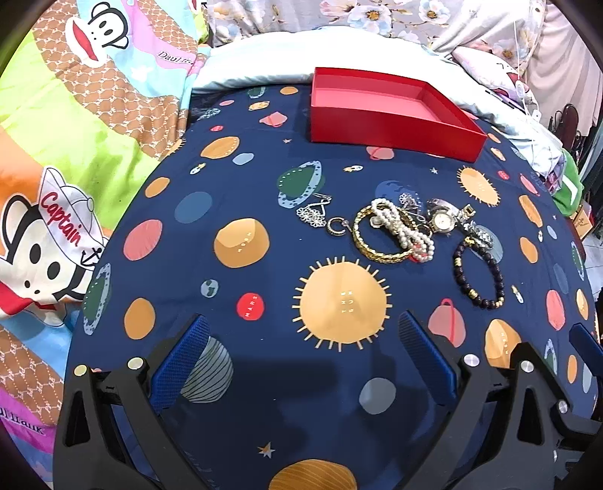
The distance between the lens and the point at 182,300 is 15 centimetres.
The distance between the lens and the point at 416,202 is 21 centimetres.
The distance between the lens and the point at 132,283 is 16 centimetres.
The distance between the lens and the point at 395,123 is 23 centimetres.
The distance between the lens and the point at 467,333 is 13 centimetres.
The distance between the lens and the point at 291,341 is 14 centimetres.
